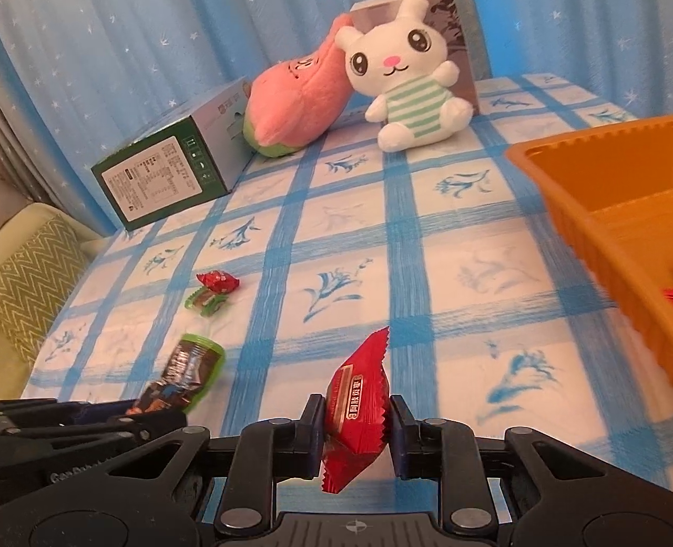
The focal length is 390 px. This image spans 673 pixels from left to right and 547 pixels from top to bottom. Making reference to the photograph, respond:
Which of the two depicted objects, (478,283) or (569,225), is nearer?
(569,225)

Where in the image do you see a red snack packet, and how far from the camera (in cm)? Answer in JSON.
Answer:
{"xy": [358, 405], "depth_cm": 12.0}

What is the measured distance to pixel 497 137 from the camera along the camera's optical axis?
1.370ft

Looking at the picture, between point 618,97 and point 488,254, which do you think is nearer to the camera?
point 488,254

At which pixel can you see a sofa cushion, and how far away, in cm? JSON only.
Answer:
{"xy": [31, 284], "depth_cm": 92.8}

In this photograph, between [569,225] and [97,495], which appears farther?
[569,225]

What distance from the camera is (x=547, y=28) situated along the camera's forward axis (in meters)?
0.54

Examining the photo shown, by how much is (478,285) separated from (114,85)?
1082mm

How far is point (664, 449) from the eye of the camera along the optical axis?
0.13m

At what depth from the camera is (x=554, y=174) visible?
0.26 meters

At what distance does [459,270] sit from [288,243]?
0.17 m

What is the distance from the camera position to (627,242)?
24.0 centimetres

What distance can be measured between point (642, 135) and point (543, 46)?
45.4cm

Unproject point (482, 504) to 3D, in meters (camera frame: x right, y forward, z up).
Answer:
(0.025, 0.056, -0.040)

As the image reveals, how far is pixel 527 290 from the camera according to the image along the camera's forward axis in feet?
0.80

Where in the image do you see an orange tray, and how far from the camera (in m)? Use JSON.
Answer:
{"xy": [567, 179], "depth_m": 0.265}

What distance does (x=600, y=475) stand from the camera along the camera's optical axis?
0.06 m

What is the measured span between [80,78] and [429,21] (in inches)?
40.37

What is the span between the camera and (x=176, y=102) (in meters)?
0.84

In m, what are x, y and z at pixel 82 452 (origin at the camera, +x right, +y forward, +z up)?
(-0.102, 0.120, -0.067)
